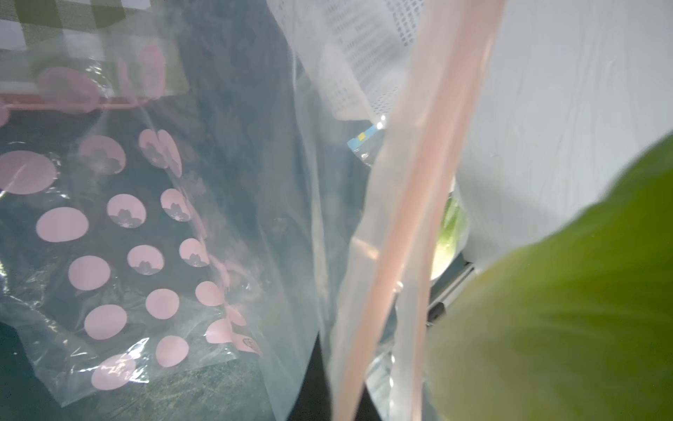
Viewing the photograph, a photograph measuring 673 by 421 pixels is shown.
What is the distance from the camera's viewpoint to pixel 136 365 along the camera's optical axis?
0.740 ft

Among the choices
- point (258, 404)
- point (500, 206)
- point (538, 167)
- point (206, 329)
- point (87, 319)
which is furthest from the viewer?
point (500, 206)

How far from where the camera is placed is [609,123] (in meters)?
0.457

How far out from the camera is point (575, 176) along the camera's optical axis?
508mm

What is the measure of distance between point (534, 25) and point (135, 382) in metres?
0.876

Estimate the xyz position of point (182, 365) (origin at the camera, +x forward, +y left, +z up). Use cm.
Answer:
(24.9, 16.0, -16.0)

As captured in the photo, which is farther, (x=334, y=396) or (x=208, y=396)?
(x=208, y=396)

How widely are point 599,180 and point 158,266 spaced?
30.35 inches

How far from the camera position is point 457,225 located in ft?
1.472

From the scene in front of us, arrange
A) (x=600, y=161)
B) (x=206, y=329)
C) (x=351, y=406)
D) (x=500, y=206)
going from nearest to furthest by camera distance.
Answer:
1. (x=351, y=406)
2. (x=206, y=329)
3. (x=600, y=161)
4. (x=500, y=206)

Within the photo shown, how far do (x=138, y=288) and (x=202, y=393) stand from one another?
0.431 feet

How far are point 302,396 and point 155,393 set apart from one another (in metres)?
0.275

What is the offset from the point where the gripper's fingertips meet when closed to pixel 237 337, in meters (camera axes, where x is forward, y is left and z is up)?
(0.183, 0.114, -0.097)

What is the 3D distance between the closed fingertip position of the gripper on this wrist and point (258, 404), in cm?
29.2

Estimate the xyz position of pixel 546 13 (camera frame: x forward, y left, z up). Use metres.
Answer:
(0.500, -0.455, 0.380)

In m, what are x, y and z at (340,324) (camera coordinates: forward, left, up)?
(0.090, -0.003, -0.043)

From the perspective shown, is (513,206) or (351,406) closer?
(351,406)

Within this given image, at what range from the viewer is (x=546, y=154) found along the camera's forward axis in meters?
0.539

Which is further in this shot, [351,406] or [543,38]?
[543,38]

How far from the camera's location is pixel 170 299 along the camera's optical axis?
24.4 cm

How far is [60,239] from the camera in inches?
7.93

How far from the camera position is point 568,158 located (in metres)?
0.511

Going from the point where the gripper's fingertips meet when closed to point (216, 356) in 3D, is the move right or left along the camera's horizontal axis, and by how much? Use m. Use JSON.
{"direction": "left", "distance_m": 0.133}

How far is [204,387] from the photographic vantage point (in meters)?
0.263

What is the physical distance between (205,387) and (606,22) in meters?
0.849

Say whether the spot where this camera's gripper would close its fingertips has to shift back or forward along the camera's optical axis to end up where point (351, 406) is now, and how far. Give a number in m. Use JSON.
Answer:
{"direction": "back", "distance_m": 0.037}

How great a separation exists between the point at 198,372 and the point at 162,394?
33 millimetres
